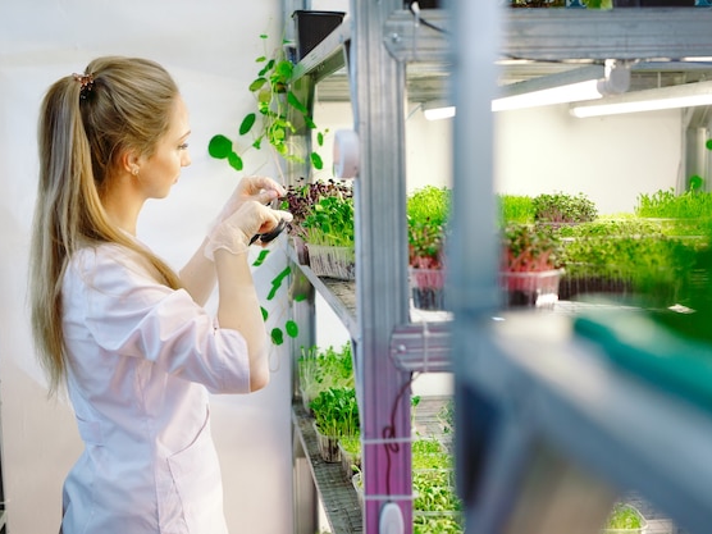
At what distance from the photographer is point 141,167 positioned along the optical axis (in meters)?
2.12

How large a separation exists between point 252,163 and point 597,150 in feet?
3.97

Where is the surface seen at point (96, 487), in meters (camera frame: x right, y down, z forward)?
(-0.55, 0.47, 2.04)

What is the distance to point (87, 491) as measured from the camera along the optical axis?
2.07 m

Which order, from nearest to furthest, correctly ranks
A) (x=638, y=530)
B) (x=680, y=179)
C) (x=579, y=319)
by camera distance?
(x=579, y=319)
(x=638, y=530)
(x=680, y=179)

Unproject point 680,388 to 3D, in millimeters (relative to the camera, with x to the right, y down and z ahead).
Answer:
(114, 43, 337)

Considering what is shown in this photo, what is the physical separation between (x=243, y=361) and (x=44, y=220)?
542 millimetres

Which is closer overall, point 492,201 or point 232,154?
point 492,201

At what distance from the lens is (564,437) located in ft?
1.23

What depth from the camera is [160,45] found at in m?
3.38

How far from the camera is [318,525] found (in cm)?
353

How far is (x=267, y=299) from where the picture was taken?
3.44 metres

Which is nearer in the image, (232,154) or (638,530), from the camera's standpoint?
(638,530)

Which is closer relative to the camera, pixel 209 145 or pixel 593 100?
pixel 593 100

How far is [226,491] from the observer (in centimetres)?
354

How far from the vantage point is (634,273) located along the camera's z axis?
0.59 metres

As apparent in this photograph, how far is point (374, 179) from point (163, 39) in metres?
2.11

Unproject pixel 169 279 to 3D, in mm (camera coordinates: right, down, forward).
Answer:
(-405, 28, 2084)

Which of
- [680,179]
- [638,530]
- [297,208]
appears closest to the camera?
[638,530]

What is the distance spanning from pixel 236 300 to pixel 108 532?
57 cm

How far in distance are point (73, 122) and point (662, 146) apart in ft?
6.82

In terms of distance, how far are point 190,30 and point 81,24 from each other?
0.37m

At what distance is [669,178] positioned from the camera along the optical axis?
3252 millimetres
